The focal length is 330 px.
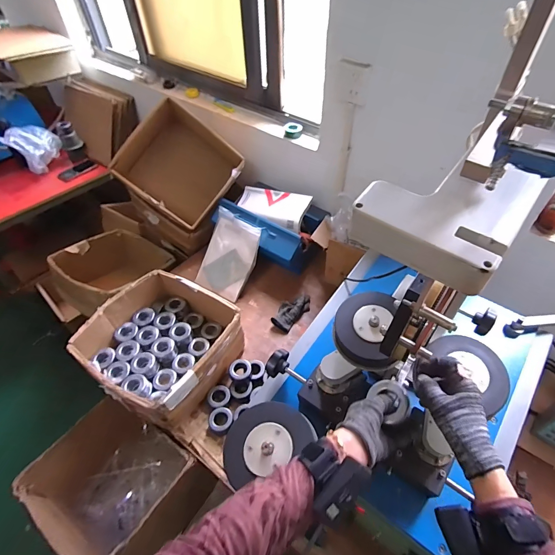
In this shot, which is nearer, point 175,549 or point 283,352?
point 175,549

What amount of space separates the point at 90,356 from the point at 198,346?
27.4 cm

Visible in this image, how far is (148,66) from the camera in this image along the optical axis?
1.499m

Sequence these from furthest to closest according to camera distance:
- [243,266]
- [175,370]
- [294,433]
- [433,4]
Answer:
[243,266]
[175,370]
[433,4]
[294,433]

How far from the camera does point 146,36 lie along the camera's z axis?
144.5cm

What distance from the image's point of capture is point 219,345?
2.850 feet

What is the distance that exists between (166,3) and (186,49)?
152 mm

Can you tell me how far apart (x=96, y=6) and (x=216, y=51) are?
2.561ft

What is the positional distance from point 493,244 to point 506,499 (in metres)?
0.286

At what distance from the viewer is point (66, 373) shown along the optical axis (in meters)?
1.733

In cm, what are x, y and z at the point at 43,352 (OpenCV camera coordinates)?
(-114.6, 37.4, 173.1)

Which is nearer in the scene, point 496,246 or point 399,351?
point 496,246

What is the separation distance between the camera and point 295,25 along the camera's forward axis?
105.6cm

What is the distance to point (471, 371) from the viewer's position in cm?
49.5

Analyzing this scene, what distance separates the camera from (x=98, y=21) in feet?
5.390

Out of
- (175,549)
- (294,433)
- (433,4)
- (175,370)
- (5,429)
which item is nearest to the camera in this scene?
(175,549)

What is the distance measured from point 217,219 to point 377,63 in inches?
27.33

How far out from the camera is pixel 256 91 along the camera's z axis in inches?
48.86

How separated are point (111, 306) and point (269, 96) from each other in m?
0.901

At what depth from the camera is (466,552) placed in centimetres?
32.7

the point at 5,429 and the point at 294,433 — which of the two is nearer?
the point at 294,433

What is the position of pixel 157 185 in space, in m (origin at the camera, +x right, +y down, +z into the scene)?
(-0.445, -0.345, 1.298)

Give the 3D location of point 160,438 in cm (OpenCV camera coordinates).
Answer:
(-36.3, 50.5, 106.8)
